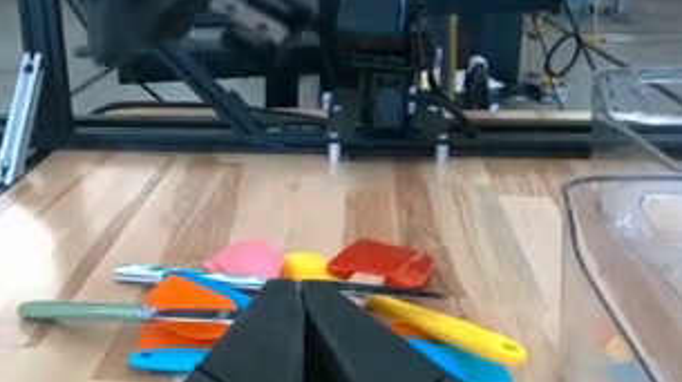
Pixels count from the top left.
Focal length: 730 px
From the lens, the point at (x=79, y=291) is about 482 millimetres away.
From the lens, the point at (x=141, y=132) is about 787 millimetres away.
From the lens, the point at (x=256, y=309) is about 90 millimetres away.
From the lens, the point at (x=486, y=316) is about 475 millimetres away.
